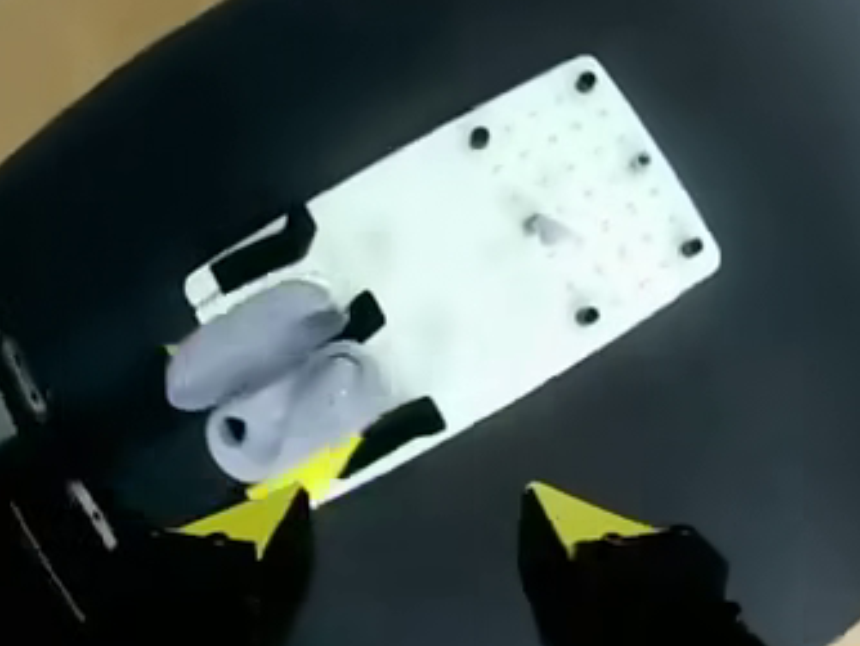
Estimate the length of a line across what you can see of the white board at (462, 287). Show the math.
Real size ≈ 16.1 cm
Edge pixels: (385, 159), (527, 395)
Size in the image = sqrt((527 - 385)^2 + (395 - 159)^2) = 275 px
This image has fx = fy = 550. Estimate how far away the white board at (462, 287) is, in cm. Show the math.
Depth = focal length * real size / size in the image = 550 * 16.1 / 275 = 32.2 cm
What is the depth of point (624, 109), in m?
0.321
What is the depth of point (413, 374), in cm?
30.6
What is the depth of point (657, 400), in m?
0.308
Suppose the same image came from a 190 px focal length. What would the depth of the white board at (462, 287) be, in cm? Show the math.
Depth = focal length * real size / size in the image = 190 * 16.1 / 275 = 11.1 cm
